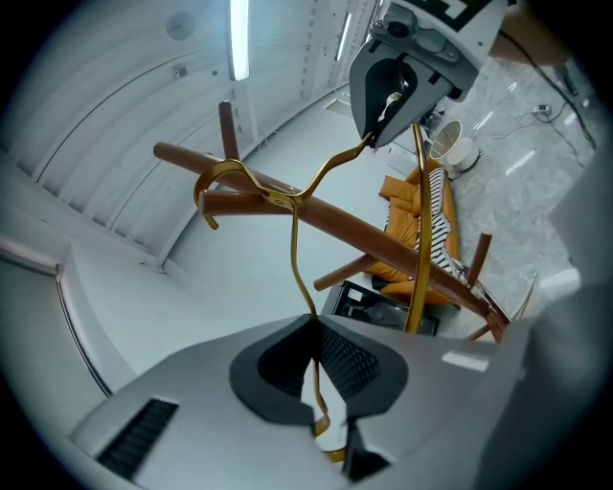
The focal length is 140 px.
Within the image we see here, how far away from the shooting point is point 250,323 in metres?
1.18

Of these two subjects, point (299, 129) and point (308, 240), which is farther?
point (299, 129)

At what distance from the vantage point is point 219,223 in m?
1.45

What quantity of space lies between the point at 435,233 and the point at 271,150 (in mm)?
2263

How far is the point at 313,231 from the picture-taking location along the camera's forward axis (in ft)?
5.09

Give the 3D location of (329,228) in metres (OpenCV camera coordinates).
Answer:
(0.022, -0.017, 0.154)

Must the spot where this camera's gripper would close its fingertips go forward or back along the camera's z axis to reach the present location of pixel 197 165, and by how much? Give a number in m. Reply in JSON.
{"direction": "forward", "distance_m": 0.046}

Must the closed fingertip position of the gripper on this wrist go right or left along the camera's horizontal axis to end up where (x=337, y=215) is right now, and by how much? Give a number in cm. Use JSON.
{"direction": "right", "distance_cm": 2.3}

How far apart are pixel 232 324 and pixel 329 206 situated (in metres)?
1.47

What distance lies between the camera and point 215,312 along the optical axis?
1161 millimetres

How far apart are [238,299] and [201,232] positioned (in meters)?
0.85

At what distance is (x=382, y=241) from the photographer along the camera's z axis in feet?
0.49

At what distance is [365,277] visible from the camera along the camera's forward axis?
4.772 ft

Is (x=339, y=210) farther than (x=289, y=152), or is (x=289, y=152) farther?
(x=289, y=152)

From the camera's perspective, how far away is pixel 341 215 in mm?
151

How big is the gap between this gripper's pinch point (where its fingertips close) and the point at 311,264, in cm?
133.7

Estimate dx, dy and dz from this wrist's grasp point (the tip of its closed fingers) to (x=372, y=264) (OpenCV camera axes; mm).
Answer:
(70, -28, 59)

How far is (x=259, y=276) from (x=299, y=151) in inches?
70.28

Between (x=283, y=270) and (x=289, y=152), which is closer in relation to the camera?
(x=283, y=270)

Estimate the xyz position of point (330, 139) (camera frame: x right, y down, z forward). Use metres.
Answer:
(0.371, -1.746, 2.076)

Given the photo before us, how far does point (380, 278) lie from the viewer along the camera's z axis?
137.9 cm

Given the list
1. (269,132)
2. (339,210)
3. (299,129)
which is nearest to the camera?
(339,210)

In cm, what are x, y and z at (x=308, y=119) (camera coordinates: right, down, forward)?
(0.7, -235.3, 221.4)

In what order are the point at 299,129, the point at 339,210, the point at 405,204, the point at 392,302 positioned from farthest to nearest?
the point at 299,129 → the point at 405,204 → the point at 392,302 → the point at 339,210

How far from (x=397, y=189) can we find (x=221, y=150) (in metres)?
2.36

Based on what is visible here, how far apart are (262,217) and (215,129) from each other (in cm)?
119.2

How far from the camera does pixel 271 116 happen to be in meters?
1.88
